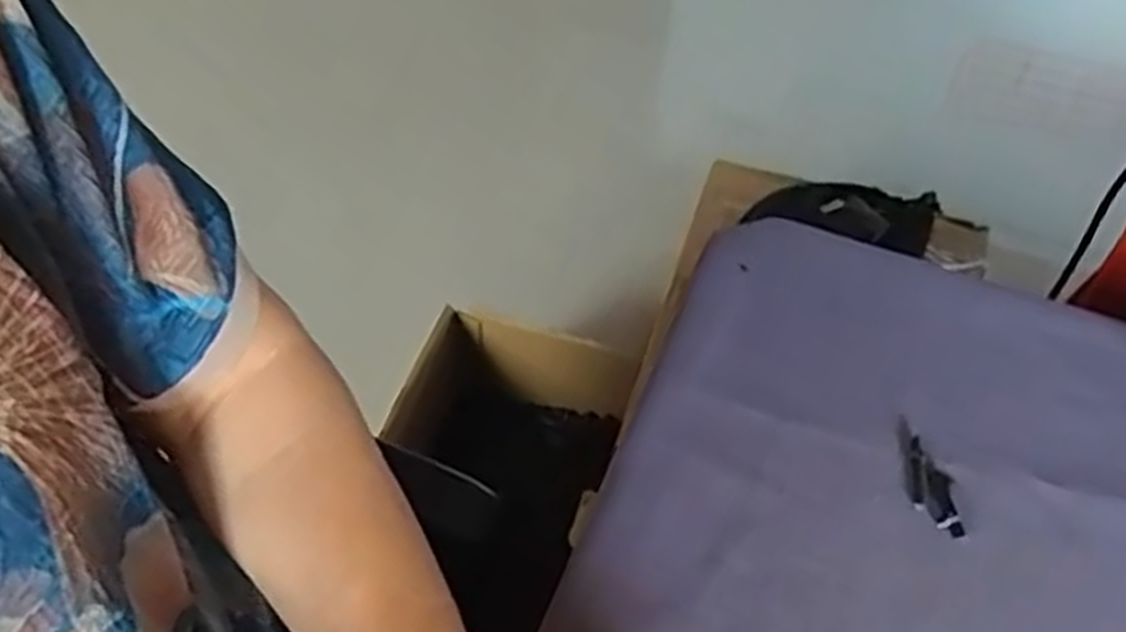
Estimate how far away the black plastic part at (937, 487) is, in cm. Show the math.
Edges: (917, 436), (941, 529)
Real size ~ 4.3 cm
Size in the image = sqrt((941 - 917)**2 + (529 - 436)**2) = 96 px
Focal length ~ 990 px
Depth = focal length * real size / size in the image = 990 * 4.3 / 96 = 44.3 cm
